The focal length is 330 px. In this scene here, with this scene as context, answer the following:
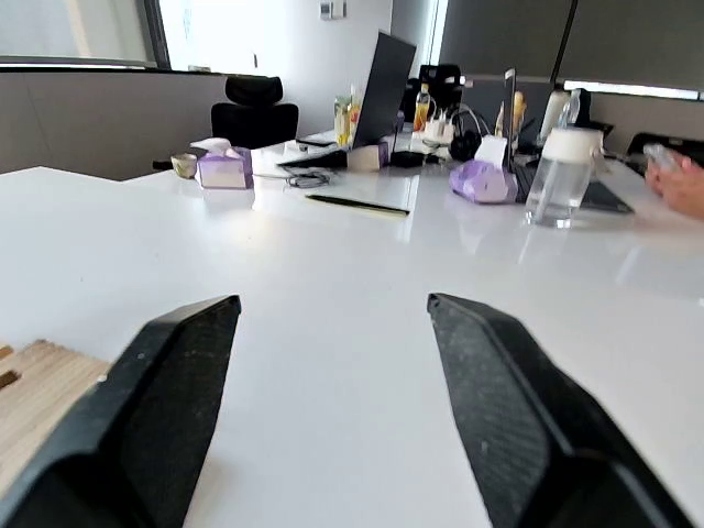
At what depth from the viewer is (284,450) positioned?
215mm

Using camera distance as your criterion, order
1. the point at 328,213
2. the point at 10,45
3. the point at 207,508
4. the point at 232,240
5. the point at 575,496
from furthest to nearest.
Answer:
the point at 10,45, the point at 328,213, the point at 232,240, the point at 207,508, the point at 575,496

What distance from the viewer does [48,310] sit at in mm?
327

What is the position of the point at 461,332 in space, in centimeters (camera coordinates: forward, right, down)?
(8.1, 2.8, 1.2)

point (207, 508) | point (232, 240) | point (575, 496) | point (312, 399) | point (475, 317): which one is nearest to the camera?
point (575, 496)

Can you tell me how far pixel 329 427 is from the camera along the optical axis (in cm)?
23.1

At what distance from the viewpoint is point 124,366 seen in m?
0.061

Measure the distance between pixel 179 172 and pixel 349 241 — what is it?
493 mm

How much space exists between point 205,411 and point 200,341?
0.66 inches

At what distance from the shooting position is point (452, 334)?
8.6cm

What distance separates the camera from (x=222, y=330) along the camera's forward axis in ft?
0.302

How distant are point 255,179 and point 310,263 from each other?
0.446 meters

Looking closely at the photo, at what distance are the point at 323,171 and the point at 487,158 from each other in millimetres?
399

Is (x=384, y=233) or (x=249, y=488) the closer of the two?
(x=249, y=488)

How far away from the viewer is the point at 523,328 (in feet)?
0.229

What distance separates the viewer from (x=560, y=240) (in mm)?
548

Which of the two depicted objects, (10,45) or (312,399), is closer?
(312,399)

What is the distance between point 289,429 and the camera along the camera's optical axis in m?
0.227

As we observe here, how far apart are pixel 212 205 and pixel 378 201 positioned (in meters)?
0.323

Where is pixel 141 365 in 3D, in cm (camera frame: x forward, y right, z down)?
(6.1, -3.7, 1.5)

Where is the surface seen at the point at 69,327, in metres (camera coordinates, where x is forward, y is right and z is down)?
(0.307, -0.252, 0.040)

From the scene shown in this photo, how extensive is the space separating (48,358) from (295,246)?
299mm

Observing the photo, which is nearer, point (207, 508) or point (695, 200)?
point (207, 508)
